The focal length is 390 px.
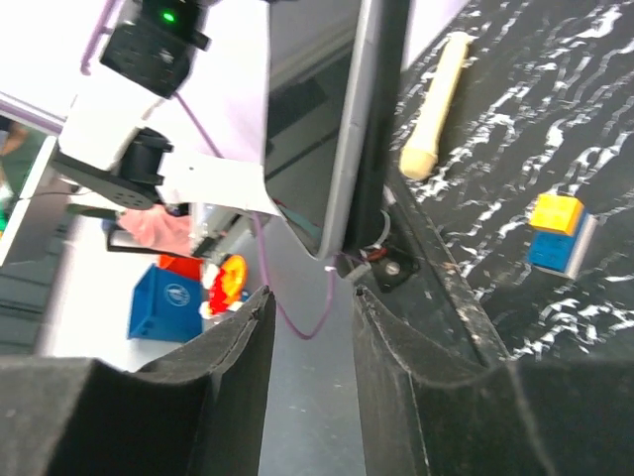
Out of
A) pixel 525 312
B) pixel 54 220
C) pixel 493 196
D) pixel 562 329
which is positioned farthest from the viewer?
pixel 54 220

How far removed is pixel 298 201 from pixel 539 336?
1.112 feet

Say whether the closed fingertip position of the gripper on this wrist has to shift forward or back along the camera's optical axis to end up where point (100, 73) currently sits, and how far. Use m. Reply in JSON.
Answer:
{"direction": "forward", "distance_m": 0.161}

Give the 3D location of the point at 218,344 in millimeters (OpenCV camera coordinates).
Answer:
(-22, 23, 88)

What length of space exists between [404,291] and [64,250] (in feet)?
8.13

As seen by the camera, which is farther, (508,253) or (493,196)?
(493,196)

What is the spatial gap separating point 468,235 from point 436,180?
0.10 m

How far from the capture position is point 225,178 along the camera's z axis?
0.49m

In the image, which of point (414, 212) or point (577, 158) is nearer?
point (577, 158)

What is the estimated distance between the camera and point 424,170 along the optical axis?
54.4cm

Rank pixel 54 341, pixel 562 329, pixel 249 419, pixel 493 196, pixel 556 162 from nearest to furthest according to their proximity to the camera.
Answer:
pixel 249 419 → pixel 562 329 → pixel 556 162 → pixel 493 196 → pixel 54 341

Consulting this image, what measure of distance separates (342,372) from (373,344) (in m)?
0.51

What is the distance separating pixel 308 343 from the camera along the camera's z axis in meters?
0.65

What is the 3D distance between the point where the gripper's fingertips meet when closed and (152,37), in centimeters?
22.5

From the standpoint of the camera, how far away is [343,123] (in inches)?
4.81

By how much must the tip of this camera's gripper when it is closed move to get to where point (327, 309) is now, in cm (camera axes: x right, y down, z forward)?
(1.8, 9.1, 48.8)

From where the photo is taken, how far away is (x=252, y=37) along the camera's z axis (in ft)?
2.11

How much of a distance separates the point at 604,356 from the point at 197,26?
0.43m

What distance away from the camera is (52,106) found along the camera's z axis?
645 mm

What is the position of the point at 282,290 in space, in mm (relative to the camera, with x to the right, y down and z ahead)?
(-67, 93, 754)

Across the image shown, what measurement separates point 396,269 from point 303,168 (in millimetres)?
420

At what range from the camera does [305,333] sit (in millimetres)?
662

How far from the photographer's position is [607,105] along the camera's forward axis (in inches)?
16.06

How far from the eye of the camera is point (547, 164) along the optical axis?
0.44m

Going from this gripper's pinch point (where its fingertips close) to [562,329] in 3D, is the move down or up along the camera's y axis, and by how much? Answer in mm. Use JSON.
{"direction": "down", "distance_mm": 65}

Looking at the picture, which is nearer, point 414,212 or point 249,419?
point 249,419

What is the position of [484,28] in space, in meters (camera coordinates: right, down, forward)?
(0.251, -0.320, 0.576)
